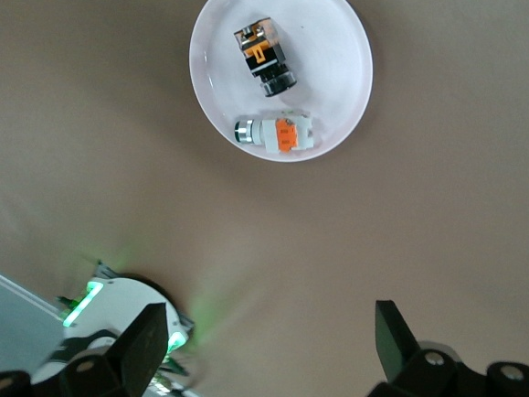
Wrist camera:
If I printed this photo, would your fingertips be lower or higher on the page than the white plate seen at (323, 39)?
lower

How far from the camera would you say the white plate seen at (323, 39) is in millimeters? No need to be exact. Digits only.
328

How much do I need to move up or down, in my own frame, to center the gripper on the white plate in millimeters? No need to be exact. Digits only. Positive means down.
-169

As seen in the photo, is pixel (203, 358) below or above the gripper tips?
below

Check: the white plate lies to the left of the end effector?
nope

